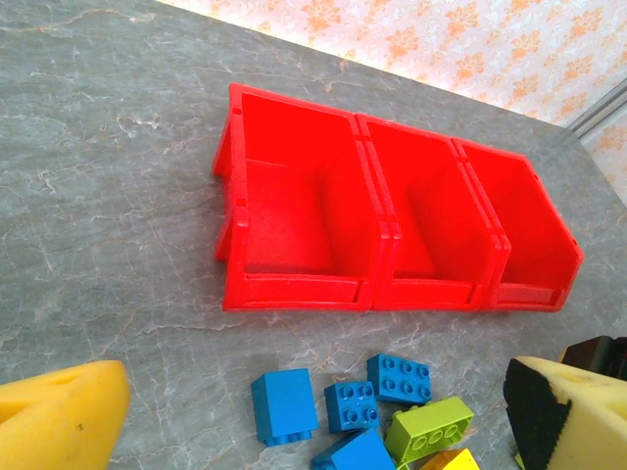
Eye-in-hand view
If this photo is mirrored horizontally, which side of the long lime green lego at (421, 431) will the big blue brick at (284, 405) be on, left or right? Right
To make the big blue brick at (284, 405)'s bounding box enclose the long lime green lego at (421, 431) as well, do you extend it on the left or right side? Right
